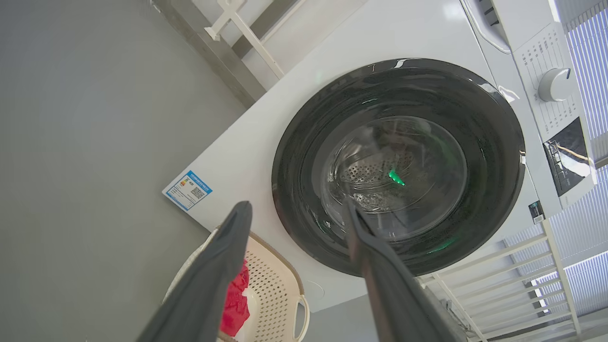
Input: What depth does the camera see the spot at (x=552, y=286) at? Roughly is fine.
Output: 140 cm
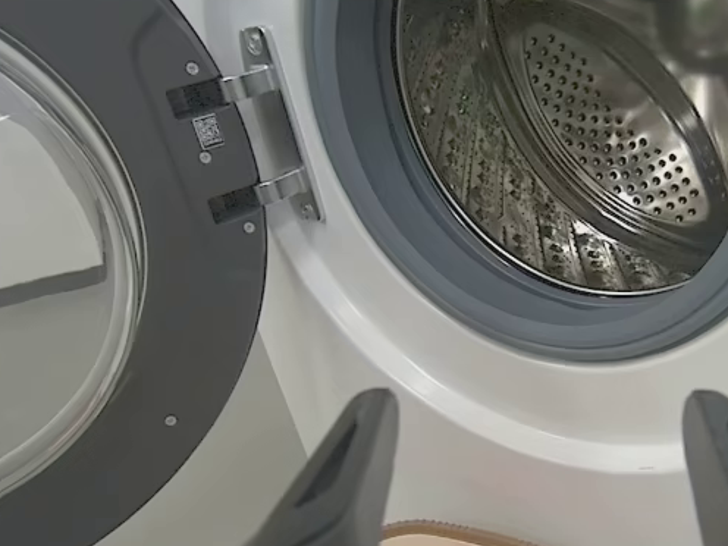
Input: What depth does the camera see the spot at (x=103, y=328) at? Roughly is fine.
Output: 49 cm
